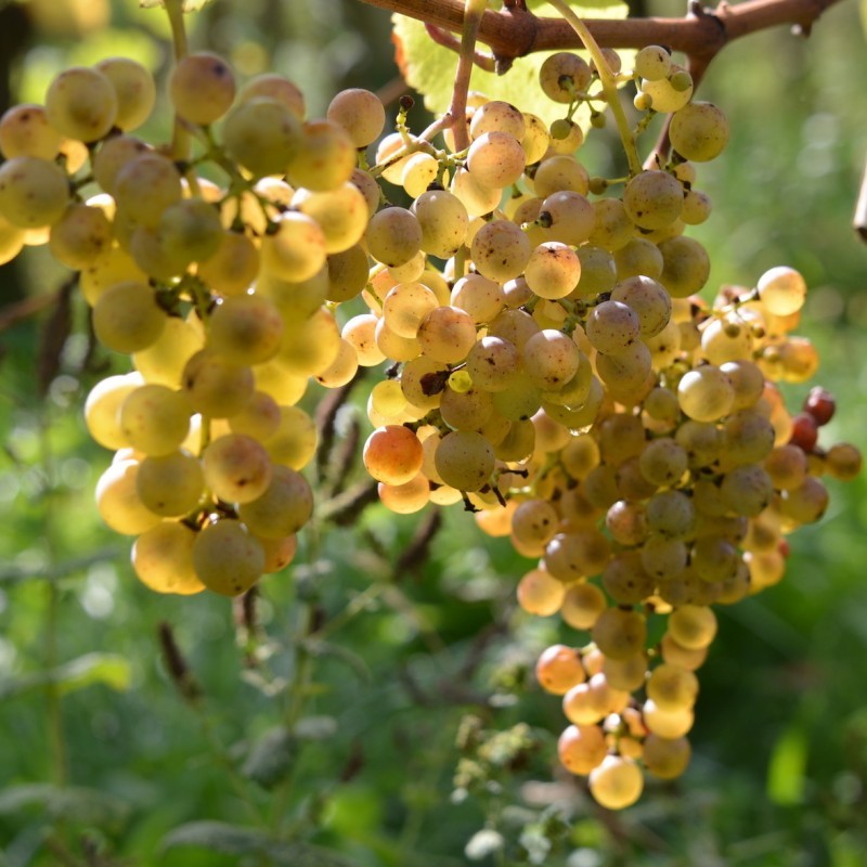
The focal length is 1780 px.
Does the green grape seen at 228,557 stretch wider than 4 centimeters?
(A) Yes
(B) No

B

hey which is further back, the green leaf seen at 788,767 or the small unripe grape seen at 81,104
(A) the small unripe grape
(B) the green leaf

B

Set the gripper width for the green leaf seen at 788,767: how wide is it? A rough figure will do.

2 centimeters.

